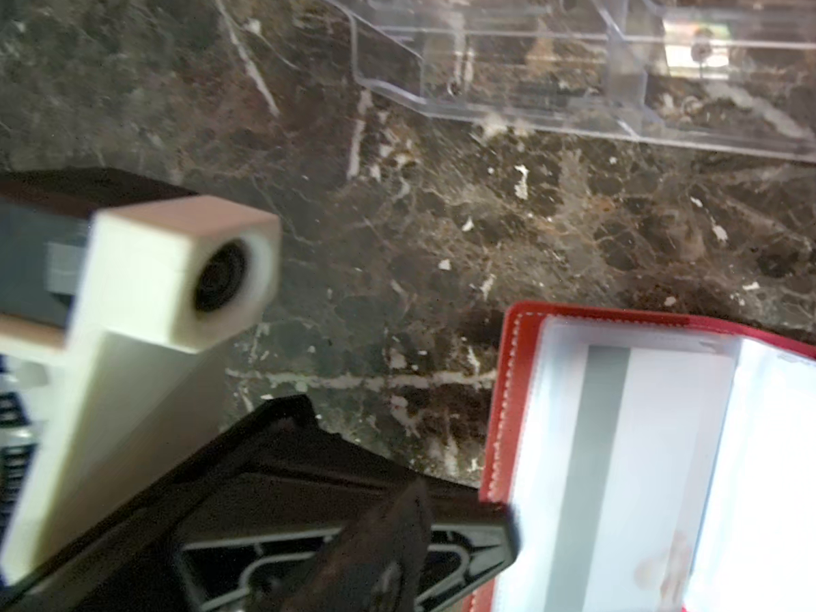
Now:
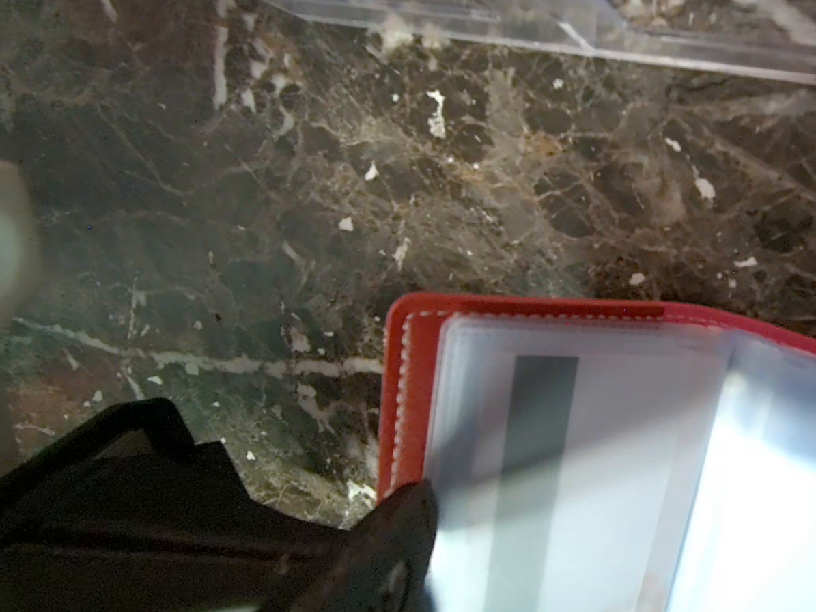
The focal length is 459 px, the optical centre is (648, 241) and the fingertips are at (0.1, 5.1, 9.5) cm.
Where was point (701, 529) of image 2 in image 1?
[721, 493]
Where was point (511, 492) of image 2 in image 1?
[579, 455]
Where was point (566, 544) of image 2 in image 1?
[616, 503]
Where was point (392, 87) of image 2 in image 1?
[489, 163]
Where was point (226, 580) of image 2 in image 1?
[381, 505]
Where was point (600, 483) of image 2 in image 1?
[643, 453]
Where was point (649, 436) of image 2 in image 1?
[680, 417]
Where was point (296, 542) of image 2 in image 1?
[432, 489]
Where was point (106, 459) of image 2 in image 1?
[278, 437]
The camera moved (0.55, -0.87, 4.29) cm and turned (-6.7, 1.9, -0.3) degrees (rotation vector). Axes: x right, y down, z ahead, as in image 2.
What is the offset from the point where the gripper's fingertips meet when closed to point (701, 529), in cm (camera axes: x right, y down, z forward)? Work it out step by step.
In image 1: (721, 493)
Lens distortion: small
Without the rotation = (721, 493) rotated by (6.7, -1.9, 0.3) degrees = (701, 426)
Disparity in y = 426 - 529 = -103 px
Pixels from centre = 426 - 241 = 185 px
Depth = (focal length · move down - pixels from centre · move ahead) / disparity = (459 · (-0.87) - 185 · 4.29) / (-103) = (-399.33 - 793.65) / (-103) = -1192.98 / (-103) = 11.6 cm
Right of the camera ≈ 1.3 cm
Down from the camera ≈ 6.8 cm
Offset = (right, down, depth) - fingertips = (1.3, 6.8, 11.6) - (0.1, 5.1, 9.5) = (1.2, 1.7, 2.1) cm
Between the fingers? no
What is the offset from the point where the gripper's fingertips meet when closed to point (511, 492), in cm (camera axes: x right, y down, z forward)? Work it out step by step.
In image 1: (579, 455)
Lens distortion: small
Without the rotation = (579, 455) rotated by (6.7, -1.9, 0.3) degrees = (566, 393)
Disparity in y = 393 - 492 = -99 px
Pixels from centre = 393 - 241 = 152 px
Depth = (focal length · move down - pixels from centre · move ahead) / disparity = (459 · (-0.87) - 152 · 4.29) / (-99) = (-399.33 - 652.08) / (-99) = -1051.41 / (-99) = 10.6 cm
Right of the camera ≈ -3.2 cm
Down from the camera ≈ 5.4 cm
Offset = (right, down, depth) - fingertips = (-3.2, 5.4, 10.6) - (0.1, 5.1, 9.5) = (-3.3, 0.3, 1.1) cm
Between the fingers? maybe
